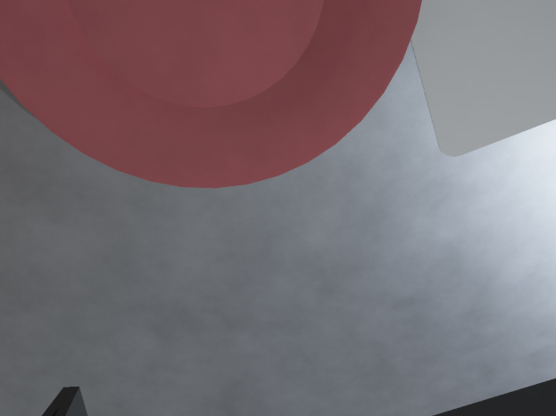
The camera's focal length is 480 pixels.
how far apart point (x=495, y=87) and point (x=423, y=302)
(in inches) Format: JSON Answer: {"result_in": 7.8}
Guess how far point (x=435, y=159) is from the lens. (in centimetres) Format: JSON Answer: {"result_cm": 34.9}
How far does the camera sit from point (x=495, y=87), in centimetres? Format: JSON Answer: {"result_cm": 32.0}
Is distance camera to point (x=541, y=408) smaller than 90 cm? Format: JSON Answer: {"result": false}
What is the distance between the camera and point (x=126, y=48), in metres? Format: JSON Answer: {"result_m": 0.291}
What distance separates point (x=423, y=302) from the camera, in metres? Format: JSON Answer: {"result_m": 0.428}
